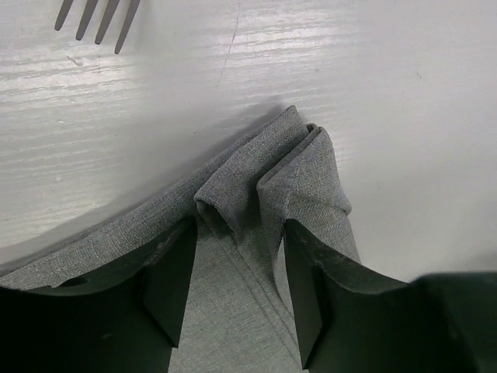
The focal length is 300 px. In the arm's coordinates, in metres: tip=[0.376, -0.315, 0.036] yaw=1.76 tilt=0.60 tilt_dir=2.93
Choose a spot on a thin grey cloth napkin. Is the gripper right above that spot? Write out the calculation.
Thin grey cloth napkin: pixel (276, 175)
Spot straight below the gripper: (238, 223)
Error right in the image ≈ 0.018 m
Error up in the image ≈ 0.024 m
Image right, in the arm's axes = (cos(yaw), sin(yaw)) = (cos(1.76), sin(1.76)) = (-0.188, 0.982)
Image up, in the arm's axes = (-sin(yaw), cos(yaw)) = (-0.982, -0.188)
Move = error right · image right + error up · image up = 0.018 · (-0.188, 0.982) + 0.024 · (-0.982, -0.188) = (-0.027, 0.013) m
Target = tip + move = (0.376, -0.315) + (-0.027, 0.013) = (0.349, -0.302) m
Distance to move = √((-0.027)² + 0.013²) = 0.030 m
Lined up (within 0.02 m)? 0.030 ≥ 0.02, so no
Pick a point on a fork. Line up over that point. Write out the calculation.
Fork: pixel (106, 23)
Spot straight below the gripper: (238, 223)
Error right in the image ≈ -0.050 m
Error up in the image ≈ 0.089 m
Image right, in the arm's axes = (cos(yaw), sin(yaw)) = (cos(1.76), sin(1.76)) = (-0.188, 0.982)
Image up, in the arm's axes = (-sin(yaw), cos(yaw)) = (-0.982, -0.188)
Move = error right · image right + error up · image up = -0.050 · (-0.188, 0.982) + 0.089 · (-0.982, -0.188) = (-0.078, -0.066) m
Target = tip + move = (0.376, -0.315) + (-0.078, -0.066) = (0.298, -0.381) m
Distance to move = √((-0.078)² + (-0.066)²) = 0.102 m
Lined up before the move (within 0.02 m)? 0.102 ≥ 0.02, so no
